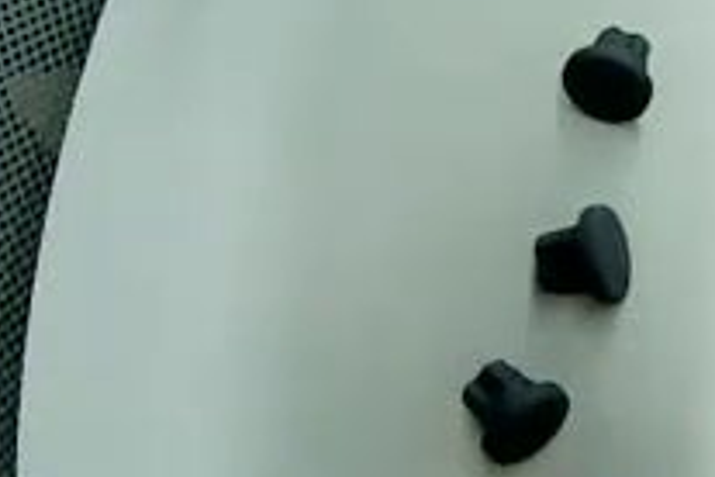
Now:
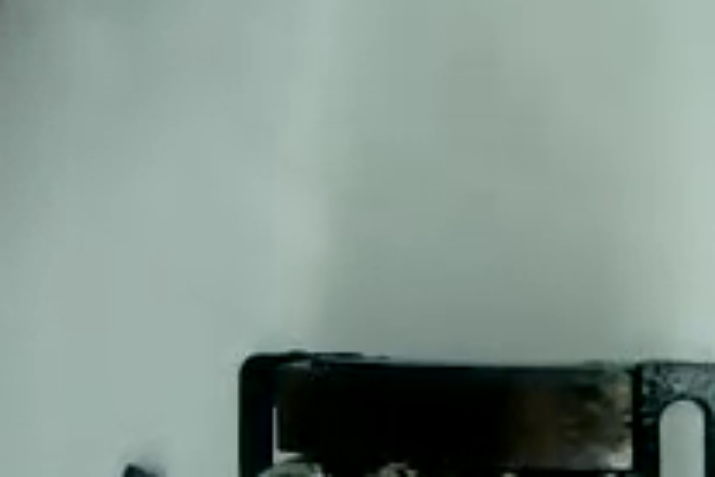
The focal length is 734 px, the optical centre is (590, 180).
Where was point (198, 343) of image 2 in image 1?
out of view
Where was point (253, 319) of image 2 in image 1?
out of view
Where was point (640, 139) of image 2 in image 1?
out of view
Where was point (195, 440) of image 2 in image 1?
[696, 13]
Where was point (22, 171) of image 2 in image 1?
out of view
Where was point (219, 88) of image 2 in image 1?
out of view
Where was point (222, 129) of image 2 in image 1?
out of view
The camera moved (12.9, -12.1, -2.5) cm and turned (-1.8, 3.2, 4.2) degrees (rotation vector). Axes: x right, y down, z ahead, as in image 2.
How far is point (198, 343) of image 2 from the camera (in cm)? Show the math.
Match in image 1: out of view, so can't triangulate
Depth ≈ 19.2 cm
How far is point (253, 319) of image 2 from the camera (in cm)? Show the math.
Match in image 1: out of view, so can't triangulate
Depth ≈ 19.4 cm
